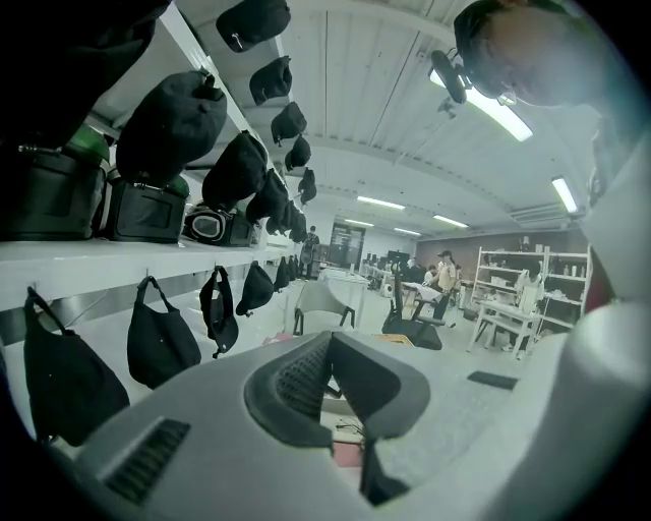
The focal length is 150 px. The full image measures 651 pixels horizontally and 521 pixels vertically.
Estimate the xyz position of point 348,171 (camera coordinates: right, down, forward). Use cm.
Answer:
(44.5, -184.6, 301.7)

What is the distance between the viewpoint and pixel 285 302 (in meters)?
1.669

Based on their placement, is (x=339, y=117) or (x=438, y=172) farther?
(x=438, y=172)

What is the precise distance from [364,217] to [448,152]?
291.1 cm

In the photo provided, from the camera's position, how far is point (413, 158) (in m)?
2.125

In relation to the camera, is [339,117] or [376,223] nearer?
[339,117]

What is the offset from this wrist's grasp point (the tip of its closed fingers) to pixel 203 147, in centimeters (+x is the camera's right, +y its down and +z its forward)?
(-21.8, -24.2, 7.4)

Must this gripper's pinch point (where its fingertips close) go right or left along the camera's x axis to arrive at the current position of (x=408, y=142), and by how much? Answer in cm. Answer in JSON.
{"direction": "right", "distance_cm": 119.4}

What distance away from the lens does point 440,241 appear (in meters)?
4.350

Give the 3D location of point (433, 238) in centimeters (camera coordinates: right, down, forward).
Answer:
(361.1, -63.8, 458.6)

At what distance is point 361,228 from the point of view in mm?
4561

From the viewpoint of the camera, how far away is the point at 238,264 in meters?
0.519

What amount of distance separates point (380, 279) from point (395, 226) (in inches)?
65.18

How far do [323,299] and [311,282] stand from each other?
19.4 centimetres

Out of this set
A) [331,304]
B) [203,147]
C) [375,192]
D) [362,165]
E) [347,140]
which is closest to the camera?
[203,147]

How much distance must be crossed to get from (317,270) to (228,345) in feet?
14.082

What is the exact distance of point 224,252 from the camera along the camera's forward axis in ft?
1.398

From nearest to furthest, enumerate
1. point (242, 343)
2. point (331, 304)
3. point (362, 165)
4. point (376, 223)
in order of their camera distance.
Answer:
point (242, 343)
point (331, 304)
point (362, 165)
point (376, 223)

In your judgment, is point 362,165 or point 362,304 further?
point 362,165

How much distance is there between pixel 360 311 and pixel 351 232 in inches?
116.93

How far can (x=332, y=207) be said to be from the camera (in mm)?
4533

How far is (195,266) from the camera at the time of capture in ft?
1.006

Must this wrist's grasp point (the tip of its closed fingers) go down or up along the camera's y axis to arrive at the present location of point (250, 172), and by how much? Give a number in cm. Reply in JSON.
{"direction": "up", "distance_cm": 27.2}

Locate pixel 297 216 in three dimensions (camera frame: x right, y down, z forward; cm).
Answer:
(-23.2, -31.8, 114.7)

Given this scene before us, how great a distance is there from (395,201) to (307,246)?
9.265ft

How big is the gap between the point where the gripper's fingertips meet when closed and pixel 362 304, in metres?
2.068

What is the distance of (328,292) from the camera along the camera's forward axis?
1385mm
